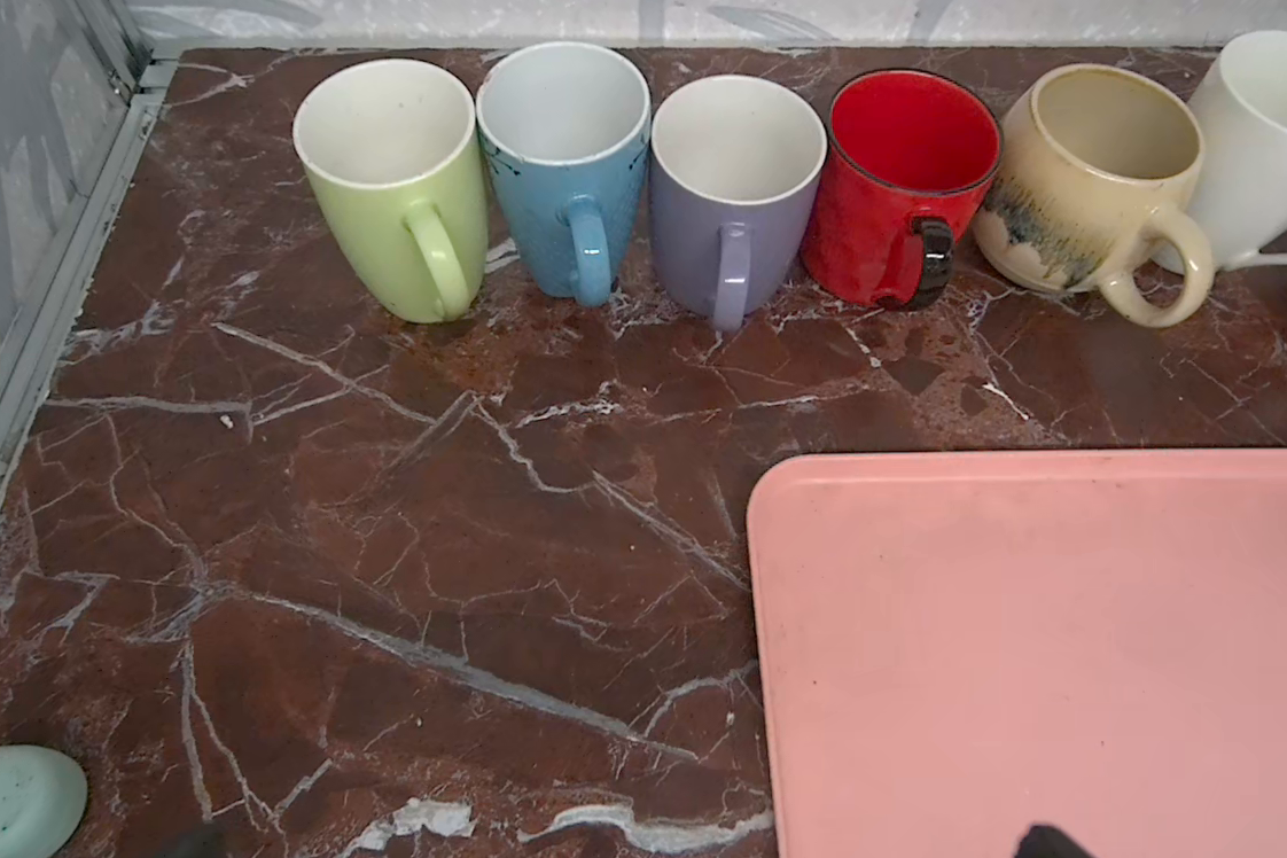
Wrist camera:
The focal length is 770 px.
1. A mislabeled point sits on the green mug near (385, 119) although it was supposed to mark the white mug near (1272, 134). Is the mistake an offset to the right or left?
left
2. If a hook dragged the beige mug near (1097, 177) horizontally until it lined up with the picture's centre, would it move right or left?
left
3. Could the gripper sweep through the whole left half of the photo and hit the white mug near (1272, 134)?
no
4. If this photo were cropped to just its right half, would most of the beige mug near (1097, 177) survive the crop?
yes
